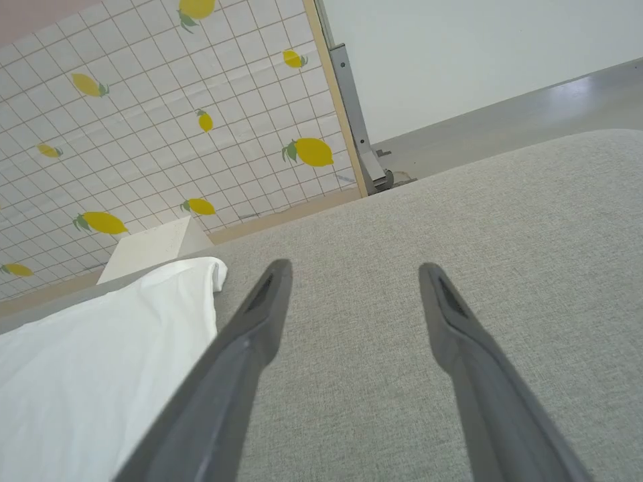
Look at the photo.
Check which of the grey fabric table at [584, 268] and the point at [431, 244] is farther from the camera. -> The point at [431, 244]
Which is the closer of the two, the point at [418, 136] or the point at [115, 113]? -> The point at [115, 113]
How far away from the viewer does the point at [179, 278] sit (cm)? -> 34.1 cm
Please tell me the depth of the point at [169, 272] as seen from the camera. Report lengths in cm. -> 35.7 cm
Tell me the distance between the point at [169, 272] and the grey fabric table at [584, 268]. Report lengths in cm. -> 37.1 cm
